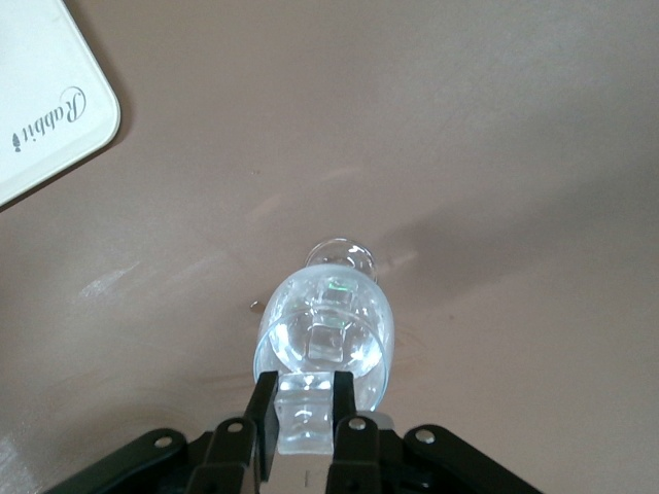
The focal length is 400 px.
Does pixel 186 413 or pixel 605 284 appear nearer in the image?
pixel 605 284

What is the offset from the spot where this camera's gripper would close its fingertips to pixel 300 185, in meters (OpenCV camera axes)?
(-0.018, -0.118, 0.205)

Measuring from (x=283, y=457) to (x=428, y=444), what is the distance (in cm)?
36.3

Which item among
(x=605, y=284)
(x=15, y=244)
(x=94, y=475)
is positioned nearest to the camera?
(x=94, y=475)

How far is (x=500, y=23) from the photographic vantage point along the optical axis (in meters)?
0.33

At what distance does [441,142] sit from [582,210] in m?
0.14

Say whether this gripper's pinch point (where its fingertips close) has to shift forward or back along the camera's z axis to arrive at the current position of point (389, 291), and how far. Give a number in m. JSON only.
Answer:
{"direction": "forward", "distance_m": 0.215}

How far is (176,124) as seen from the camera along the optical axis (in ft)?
1.20

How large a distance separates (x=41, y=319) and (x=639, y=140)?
59.5 cm

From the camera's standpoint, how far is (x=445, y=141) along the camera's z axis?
0.35 metres

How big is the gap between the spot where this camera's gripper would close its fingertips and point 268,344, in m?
0.03

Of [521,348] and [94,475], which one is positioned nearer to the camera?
[94,475]

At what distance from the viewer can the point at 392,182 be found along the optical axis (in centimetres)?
36.2

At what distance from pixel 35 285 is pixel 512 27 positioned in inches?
20.20

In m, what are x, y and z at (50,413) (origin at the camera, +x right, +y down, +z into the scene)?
(-0.304, 0.178, 0.427)

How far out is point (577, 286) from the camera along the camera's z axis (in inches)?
14.40

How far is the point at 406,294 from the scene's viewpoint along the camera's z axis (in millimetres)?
378

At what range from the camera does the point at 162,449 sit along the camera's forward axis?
10.5cm

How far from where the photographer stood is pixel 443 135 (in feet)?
1.16

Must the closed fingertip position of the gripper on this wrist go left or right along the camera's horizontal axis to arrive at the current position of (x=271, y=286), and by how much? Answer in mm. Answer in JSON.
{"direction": "left", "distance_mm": 48}

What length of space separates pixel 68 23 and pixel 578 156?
46.9cm

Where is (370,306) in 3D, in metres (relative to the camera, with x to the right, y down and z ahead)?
(0.018, 0.026, 0.183)

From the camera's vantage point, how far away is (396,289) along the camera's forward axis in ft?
1.24

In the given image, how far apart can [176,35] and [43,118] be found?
0.491 feet

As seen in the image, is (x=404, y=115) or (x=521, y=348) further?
(x=521, y=348)

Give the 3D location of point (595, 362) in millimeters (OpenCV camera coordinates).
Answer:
(252, 109, 376)

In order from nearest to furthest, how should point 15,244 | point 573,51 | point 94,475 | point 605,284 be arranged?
point 94,475, point 573,51, point 605,284, point 15,244
